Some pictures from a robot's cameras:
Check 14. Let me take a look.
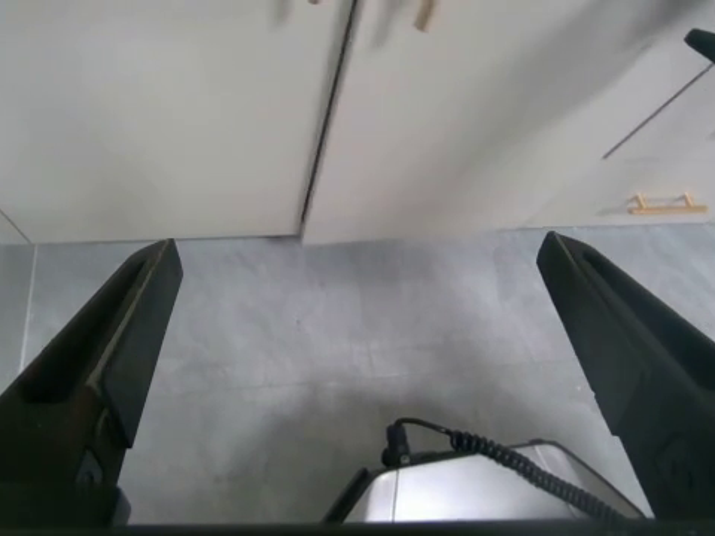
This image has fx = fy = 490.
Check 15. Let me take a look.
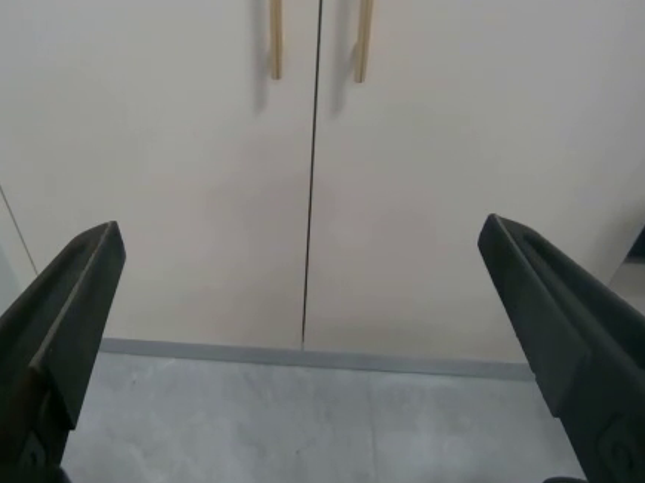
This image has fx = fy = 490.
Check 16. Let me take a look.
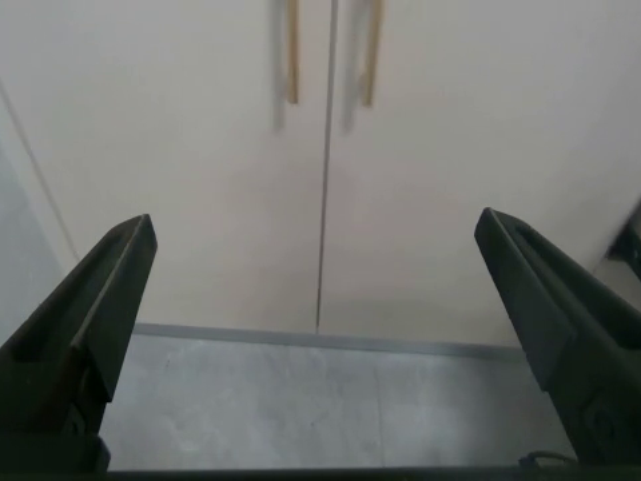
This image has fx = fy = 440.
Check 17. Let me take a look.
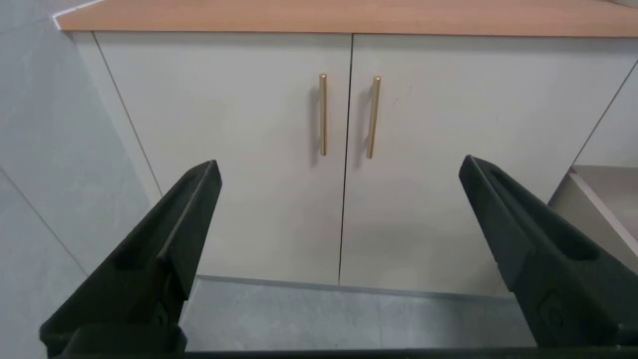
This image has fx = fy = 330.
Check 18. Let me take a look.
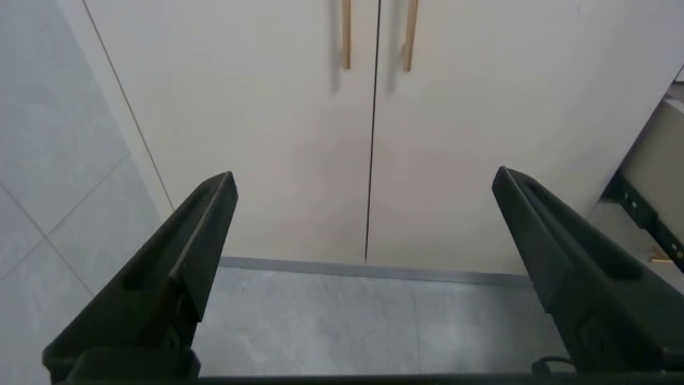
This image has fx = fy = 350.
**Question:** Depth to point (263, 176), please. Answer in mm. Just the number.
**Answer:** 631

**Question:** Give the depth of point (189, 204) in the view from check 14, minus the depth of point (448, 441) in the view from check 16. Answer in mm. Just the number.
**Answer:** -104

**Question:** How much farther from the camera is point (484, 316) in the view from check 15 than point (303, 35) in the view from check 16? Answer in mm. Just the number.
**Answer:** 257

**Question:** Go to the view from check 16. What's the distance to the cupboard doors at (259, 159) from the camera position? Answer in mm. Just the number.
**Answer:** 556

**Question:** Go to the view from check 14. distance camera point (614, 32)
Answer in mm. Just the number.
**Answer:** 487

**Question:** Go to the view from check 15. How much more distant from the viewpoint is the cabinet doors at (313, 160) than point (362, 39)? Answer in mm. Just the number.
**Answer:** 107

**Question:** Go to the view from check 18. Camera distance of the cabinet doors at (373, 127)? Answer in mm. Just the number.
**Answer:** 553

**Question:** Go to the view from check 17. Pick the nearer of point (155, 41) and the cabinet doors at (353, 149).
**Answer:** point (155, 41)

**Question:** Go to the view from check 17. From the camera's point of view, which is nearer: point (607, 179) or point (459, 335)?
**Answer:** point (607, 179)

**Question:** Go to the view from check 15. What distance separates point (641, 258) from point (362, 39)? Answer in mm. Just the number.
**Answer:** 462

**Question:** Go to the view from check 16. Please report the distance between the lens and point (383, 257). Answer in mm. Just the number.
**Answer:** 661

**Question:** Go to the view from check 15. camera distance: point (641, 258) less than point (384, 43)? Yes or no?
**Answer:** No.

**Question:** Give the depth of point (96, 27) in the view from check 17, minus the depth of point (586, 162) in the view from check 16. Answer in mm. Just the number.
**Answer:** -80

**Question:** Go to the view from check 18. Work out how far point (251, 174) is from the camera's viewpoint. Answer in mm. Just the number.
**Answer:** 629

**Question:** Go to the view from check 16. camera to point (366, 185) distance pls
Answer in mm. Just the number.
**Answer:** 580

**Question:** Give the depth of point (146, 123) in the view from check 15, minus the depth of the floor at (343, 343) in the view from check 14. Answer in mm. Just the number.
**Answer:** -306

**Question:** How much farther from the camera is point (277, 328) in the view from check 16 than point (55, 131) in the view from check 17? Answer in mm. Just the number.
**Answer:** 281

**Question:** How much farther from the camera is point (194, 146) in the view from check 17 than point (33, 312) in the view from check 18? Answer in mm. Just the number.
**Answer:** 154

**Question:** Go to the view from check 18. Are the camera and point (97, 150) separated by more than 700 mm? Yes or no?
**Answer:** No.

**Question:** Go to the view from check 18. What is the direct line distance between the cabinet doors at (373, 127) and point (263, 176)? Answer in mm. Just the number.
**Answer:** 222

